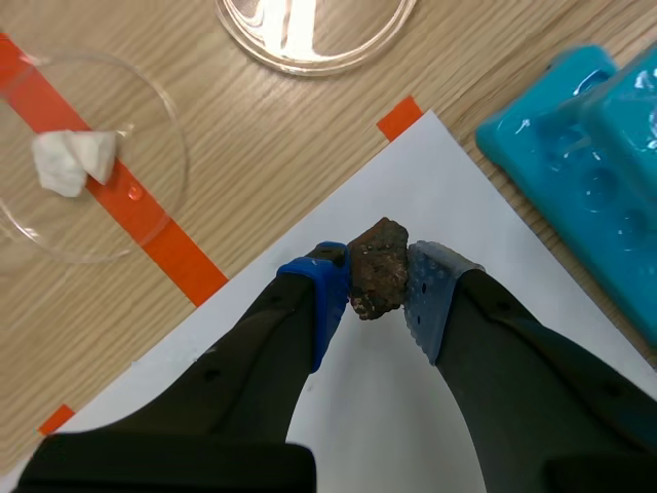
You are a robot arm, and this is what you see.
how far behind pixel (459, 353), depth-wise, is pixel (439, 219)?
Answer: 69 mm.
distance pixel (270, 61) and the white paper at (359, 421)
Answer: 168 mm.
Tell me how far into the scene the white paper at (359, 421) sits, measured from the camera.
Answer: 191 mm.
Estimate the distance from the camera to pixel (6, 265).
Answer: 185 mm.
distance from camera to pixel (258, 30)?
Answer: 172 mm.
